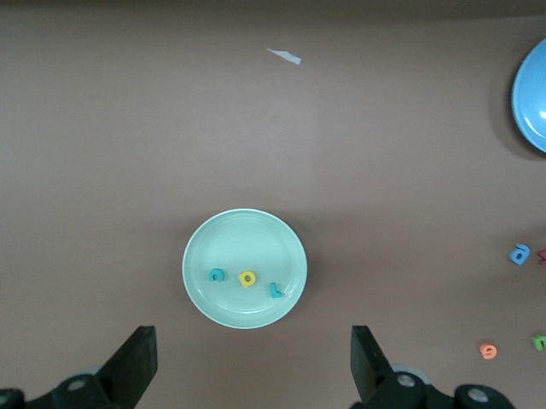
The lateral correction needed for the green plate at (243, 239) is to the left.
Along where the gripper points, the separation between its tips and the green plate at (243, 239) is 14.7 inches.
